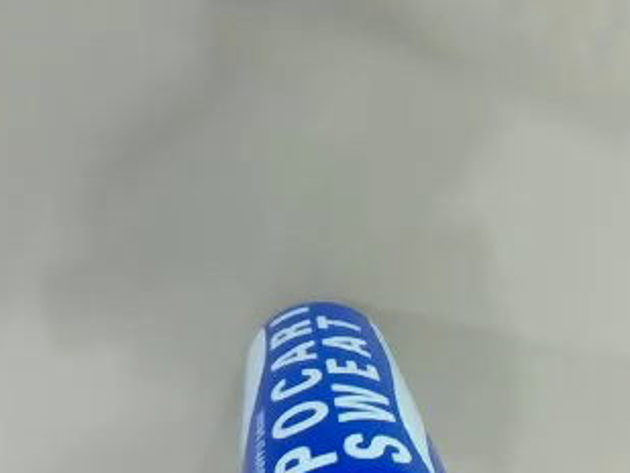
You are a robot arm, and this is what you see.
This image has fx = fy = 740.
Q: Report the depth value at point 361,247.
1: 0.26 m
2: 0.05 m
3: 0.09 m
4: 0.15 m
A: 1: 0.26 m
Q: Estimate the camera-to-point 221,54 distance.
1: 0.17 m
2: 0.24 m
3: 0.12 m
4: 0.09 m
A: 2: 0.24 m
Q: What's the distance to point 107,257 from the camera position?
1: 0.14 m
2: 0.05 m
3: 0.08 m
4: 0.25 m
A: 4: 0.25 m
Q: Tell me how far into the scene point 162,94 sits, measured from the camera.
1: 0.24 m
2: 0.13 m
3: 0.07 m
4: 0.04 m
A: 1: 0.24 m
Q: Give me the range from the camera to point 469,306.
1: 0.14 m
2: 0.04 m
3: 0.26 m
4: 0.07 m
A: 3: 0.26 m
